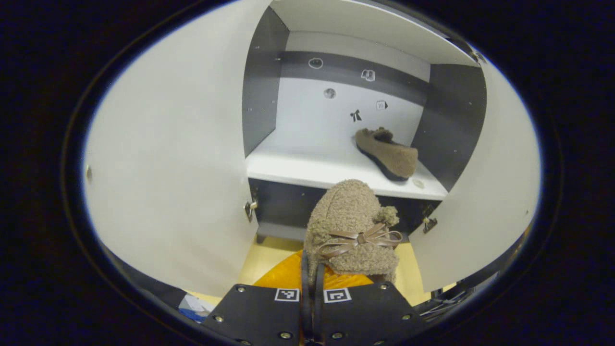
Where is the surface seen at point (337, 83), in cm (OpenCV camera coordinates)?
(10.5, -37.9, 46.6)

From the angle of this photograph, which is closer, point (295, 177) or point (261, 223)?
point (295, 177)

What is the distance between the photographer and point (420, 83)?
0.371 metres

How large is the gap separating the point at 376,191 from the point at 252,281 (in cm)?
58.2

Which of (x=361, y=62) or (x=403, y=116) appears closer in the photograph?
(x=361, y=62)

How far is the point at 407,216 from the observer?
22.62 inches

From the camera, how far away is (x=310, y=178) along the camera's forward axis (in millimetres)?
422

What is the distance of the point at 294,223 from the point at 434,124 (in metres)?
0.707

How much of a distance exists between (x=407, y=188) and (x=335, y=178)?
0.253 metres

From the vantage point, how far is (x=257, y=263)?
48.2cm

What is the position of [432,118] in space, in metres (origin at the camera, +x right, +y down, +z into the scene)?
(0.488, -0.251, 0.420)

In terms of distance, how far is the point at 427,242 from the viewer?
0.407m

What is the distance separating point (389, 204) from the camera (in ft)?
2.039

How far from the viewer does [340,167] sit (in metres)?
0.478

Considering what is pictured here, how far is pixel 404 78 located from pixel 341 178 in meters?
0.501

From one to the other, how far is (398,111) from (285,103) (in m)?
0.455

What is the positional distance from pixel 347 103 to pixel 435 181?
1.604 feet

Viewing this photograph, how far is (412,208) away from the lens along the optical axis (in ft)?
1.815

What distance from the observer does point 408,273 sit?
406mm

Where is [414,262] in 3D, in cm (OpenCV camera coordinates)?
(46.4, 44.1, 43.9)

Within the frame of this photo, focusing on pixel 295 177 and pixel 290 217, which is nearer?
pixel 295 177
